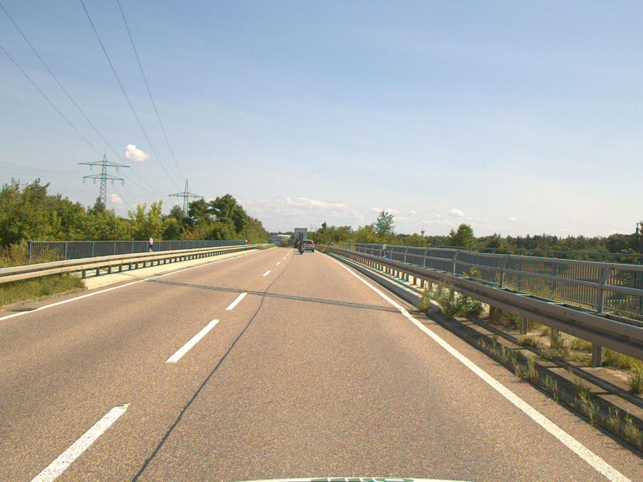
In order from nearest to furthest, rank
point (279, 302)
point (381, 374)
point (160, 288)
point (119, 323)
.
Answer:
point (381, 374) → point (119, 323) → point (279, 302) → point (160, 288)

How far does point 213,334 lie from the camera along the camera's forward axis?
10.8 m

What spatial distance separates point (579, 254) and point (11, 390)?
1213 cm

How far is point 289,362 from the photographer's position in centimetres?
836

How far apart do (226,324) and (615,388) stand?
7124 millimetres

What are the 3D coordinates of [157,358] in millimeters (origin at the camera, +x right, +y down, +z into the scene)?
(-2183, 1497, 8690)

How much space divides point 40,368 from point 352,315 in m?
7.02

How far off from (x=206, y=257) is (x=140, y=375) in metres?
37.8

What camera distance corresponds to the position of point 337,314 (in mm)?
13712

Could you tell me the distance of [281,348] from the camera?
947 centimetres

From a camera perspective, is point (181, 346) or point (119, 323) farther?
point (119, 323)

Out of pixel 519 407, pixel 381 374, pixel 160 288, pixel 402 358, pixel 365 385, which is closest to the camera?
pixel 519 407

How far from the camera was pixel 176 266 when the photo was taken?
33.1 metres

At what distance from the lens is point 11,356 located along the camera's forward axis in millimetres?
8645

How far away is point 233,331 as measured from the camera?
11.0m

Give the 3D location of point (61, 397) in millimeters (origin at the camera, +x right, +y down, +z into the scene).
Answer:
(-2587, 1482, 6489)

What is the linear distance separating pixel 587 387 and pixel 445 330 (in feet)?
15.9

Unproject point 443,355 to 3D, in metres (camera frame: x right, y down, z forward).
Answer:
(1.71, 1.52, 9.03)

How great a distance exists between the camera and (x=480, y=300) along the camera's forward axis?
11872 millimetres

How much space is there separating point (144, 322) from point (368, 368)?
5.64 metres

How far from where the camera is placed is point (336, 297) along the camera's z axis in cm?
1757

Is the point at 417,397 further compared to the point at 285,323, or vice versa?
the point at 285,323

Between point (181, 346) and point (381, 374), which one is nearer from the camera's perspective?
point (381, 374)
